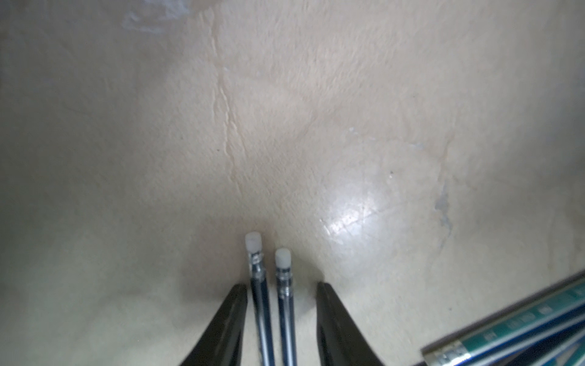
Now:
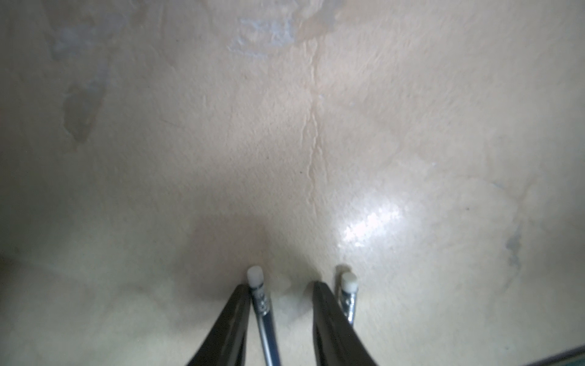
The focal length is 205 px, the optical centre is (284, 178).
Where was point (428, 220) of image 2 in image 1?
[355, 188]
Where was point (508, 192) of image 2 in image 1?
[430, 152]
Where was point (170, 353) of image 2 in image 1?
[114, 345]
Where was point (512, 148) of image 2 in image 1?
[427, 108]
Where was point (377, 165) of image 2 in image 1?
[294, 135]
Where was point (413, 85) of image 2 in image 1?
[318, 50]
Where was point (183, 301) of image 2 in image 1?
[118, 292]
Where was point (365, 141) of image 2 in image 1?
[279, 112]
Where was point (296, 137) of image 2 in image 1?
[207, 113]
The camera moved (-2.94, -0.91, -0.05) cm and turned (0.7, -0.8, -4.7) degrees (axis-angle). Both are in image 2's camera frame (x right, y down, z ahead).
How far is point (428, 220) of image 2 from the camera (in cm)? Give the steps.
In image 1: (355, 188)
Lens distortion: small
Corrected for the turn = (355, 188) rotated by (-0.7, 0.8, 4.7) degrees = (357, 197)
Shift in x = 357 − 428 = -71 px
Pixels from centre = 357 − 284 = 73 px
Depth = (focal length × move right − pixels from centre × move ahead) / shift = (205 × (-2.94) − 73 × (-0.05)) / (-71) = (-602.7 − (-3.65)) / (-71) = -599.05 / (-71) = 8.4 cm
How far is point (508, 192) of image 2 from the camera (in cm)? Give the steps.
In image 1: (430, 152)
Lens distortion: small
Corrected for the turn = (430, 152) rotated by (-0.7, 0.8, 4.7) degrees = (436, 167)
Shift in x = 436 − 508 = -72 px
Pixels from centre = 436 − 284 = 152 px
Depth = (focal length × move right − pixels from centre × move ahead) / shift = (205 × (-2.94) − 152 × (-0.05)) / (-72) = (-602.7 − (-7.6)) / (-72) = -595.1 / (-72) = 8.3 cm
